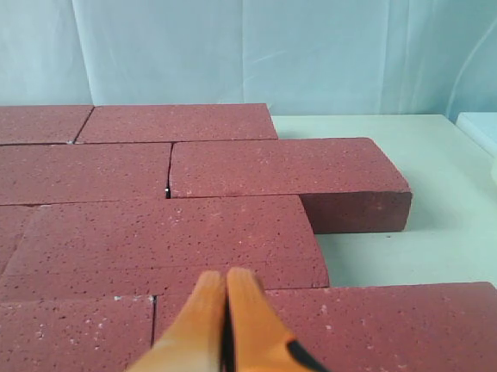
Operator: The front-row bricks at (387, 337) sideways from the fingers: how far?
A) right 10.0 centimetres B) left 10.0 centimetres
Robot: A
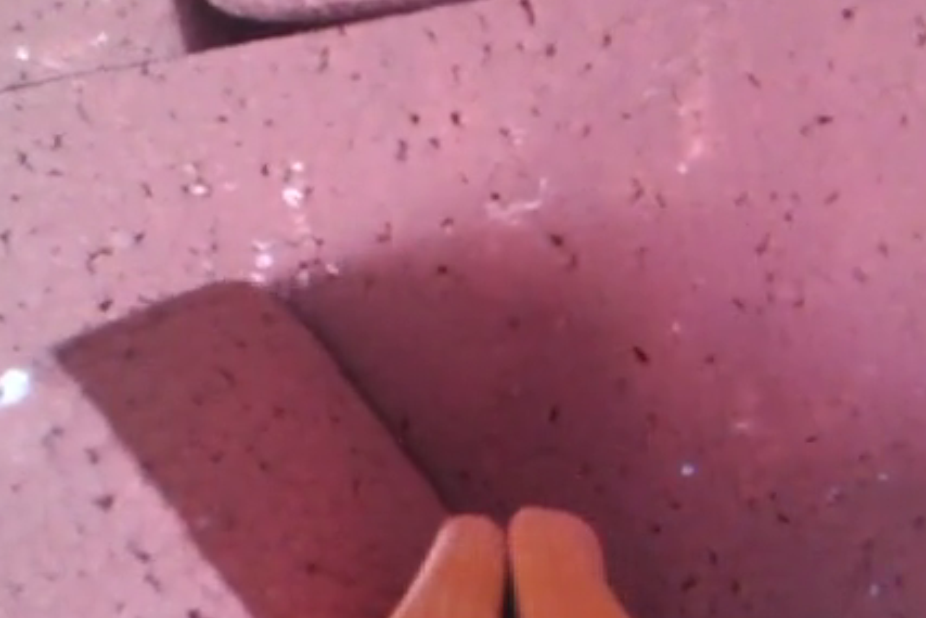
Operator: The flat brick at (803, 378) sideways from the fingers: how far?
A) right 3.9 centimetres B) left 3.9 centimetres
Robot: A
